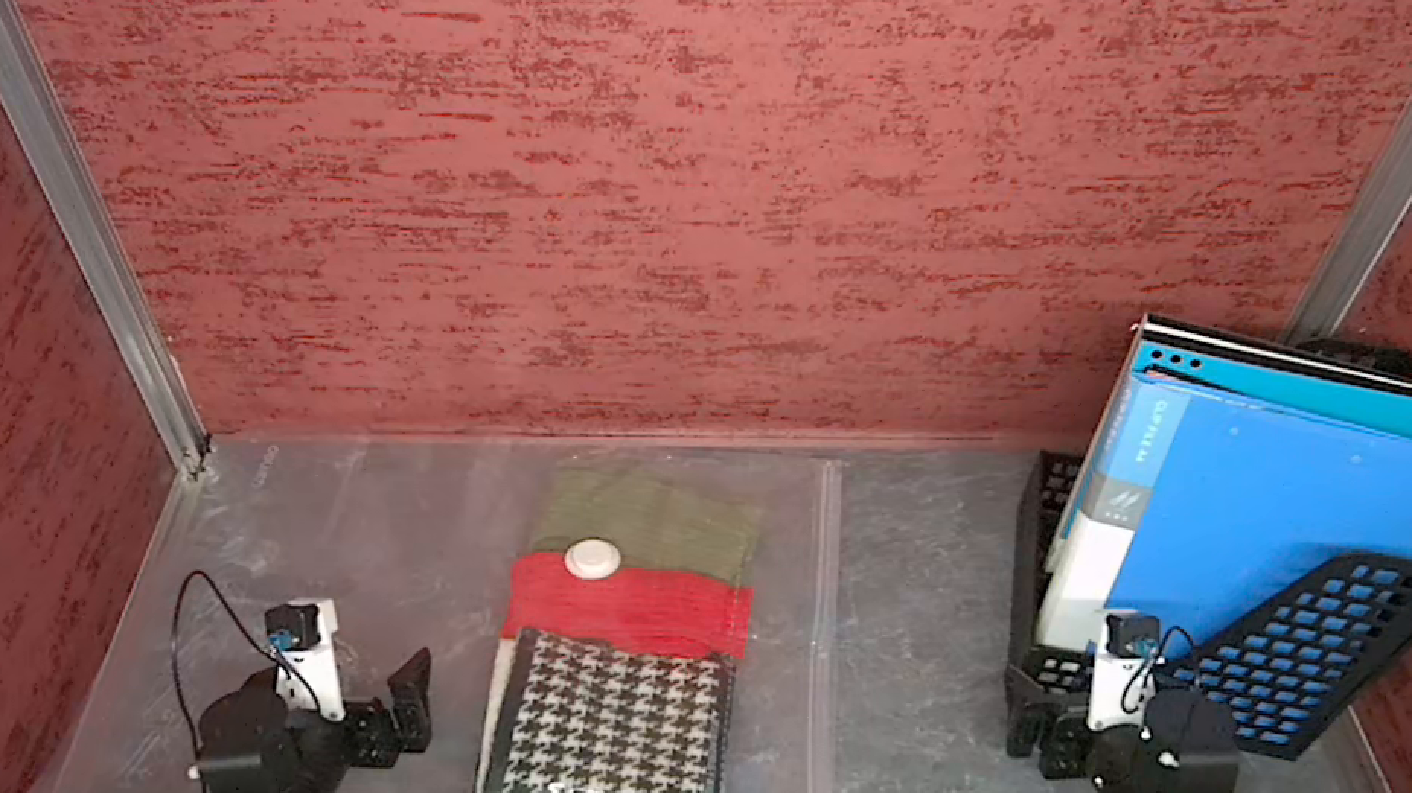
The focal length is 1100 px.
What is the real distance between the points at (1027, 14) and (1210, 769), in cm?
60.2
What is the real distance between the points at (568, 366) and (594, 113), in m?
0.292
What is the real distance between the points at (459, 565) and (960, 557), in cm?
51.4
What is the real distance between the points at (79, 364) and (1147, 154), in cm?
100.7
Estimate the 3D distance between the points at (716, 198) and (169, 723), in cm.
69.3
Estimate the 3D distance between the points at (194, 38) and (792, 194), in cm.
52.5
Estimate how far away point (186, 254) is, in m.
1.078
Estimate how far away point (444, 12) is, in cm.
88.8
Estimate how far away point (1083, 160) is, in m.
0.994
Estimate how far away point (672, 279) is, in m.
1.093
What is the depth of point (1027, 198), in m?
1.016
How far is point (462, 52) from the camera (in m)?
0.912
